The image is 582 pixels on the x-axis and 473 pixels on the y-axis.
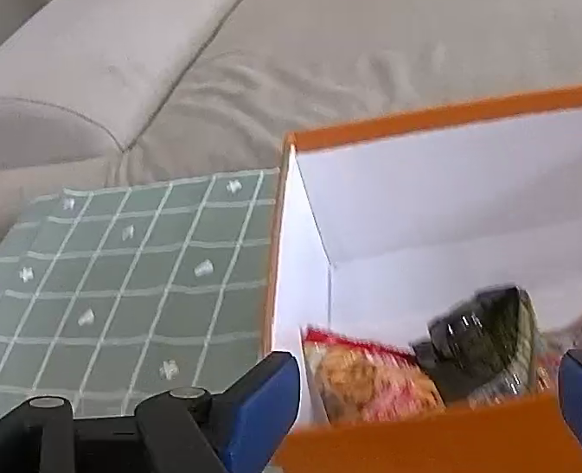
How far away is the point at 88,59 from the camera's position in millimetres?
768

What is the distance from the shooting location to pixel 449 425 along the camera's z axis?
224mm

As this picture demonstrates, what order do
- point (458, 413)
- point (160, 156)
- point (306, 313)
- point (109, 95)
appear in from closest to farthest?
point (458, 413)
point (306, 313)
point (160, 156)
point (109, 95)

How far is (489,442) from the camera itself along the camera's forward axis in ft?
0.76

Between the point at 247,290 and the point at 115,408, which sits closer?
the point at 115,408

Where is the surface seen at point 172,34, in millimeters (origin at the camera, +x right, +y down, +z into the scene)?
(-171, -273, 850)

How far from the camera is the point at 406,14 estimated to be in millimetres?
724

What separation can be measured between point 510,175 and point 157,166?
383 mm

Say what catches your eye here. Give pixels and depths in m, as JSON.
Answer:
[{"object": "green checked tablecloth", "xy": [98, 273], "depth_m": 0.530}, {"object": "orange box", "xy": [426, 455], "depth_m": 0.238}, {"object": "beige sofa", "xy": [470, 14], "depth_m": 0.684}, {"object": "dark packet", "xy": [487, 342], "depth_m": 0.322}]

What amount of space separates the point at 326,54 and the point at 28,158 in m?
0.38

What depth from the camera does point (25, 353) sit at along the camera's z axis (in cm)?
48.1

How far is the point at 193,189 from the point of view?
0.58 metres

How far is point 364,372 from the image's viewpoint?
318mm

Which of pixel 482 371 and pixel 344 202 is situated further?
pixel 344 202

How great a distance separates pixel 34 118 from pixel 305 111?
33.7 centimetres

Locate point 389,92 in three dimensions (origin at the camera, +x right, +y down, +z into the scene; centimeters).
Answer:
(9.4, -14.0, 61.5)

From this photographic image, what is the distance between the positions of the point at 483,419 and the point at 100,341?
12.84 inches

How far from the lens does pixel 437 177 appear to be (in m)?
0.40
